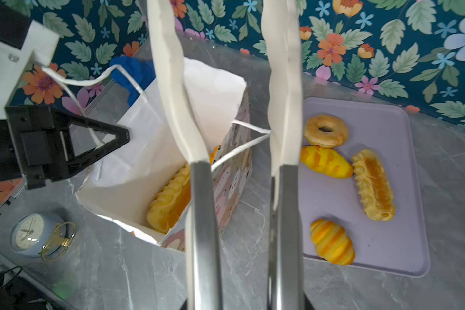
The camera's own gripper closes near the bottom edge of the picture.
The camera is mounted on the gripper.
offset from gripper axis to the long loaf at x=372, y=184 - Right: 26.2 centimetres / down: 14.1 centimetres
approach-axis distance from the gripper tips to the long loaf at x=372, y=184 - 32.7 centimetres
